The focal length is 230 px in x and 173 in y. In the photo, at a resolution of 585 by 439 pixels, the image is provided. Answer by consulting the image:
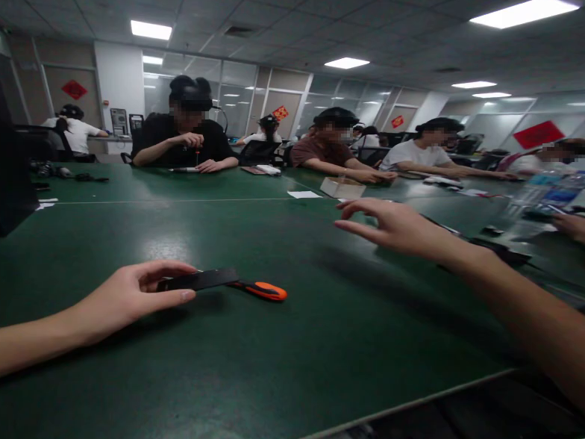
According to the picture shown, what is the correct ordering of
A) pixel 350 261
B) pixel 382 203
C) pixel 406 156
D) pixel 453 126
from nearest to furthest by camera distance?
1. pixel 382 203
2. pixel 350 261
3. pixel 453 126
4. pixel 406 156

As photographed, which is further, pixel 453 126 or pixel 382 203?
pixel 453 126

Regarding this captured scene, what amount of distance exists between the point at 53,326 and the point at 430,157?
2782 mm

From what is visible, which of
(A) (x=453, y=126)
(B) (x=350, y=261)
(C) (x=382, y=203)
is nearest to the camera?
(C) (x=382, y=203)

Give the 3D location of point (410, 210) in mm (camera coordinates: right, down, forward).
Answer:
(140, -16, 368)

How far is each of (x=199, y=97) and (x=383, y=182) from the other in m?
1.043

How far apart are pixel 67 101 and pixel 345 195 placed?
5768mm

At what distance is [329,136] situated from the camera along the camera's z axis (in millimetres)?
1464

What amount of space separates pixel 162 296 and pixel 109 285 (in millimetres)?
58

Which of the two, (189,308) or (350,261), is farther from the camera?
(350,261)

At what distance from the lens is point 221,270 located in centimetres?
29.3

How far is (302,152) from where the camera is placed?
5.088 ft

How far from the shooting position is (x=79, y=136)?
5.601 ft

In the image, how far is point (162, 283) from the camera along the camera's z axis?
26.3 centimetres

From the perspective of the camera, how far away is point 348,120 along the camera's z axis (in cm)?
151.7

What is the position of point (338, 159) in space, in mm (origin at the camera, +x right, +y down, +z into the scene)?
(280, -529, 1721)

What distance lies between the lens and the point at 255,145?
2856 mm

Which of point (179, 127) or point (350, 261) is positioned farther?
point (179, 127)

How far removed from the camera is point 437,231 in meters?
0.356

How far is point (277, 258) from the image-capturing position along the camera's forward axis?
0.443 meters

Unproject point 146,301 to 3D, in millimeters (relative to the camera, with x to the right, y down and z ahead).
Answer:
(-139, 108, 200)

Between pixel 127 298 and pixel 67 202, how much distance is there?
1.704 feet

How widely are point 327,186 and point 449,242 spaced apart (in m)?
0.661
